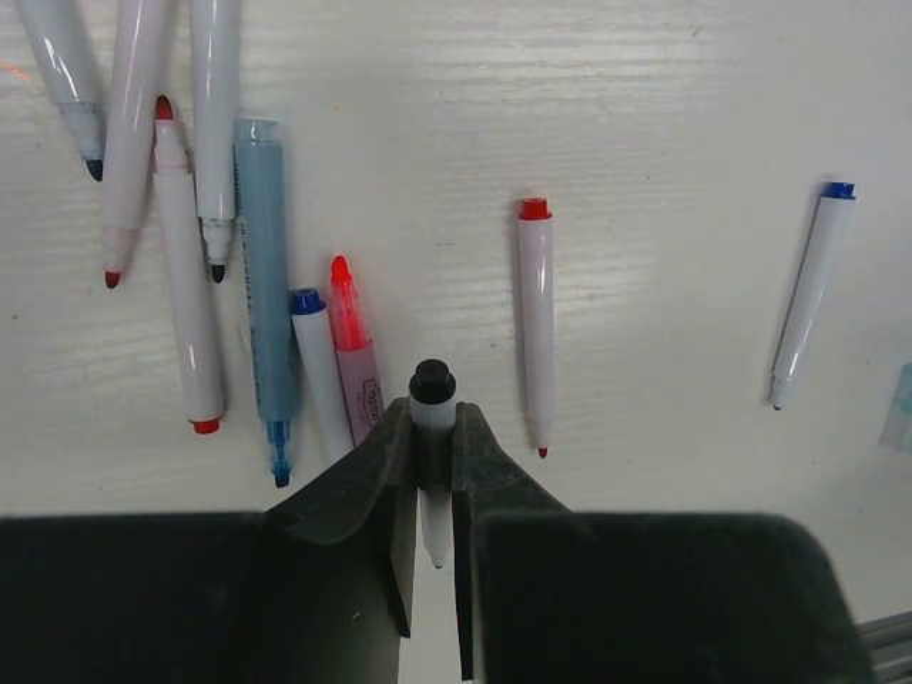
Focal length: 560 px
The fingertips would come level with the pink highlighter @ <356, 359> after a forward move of 2 centimeters.
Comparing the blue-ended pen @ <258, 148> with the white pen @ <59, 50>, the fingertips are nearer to the blue-ended pen.
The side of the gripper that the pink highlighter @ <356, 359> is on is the left.
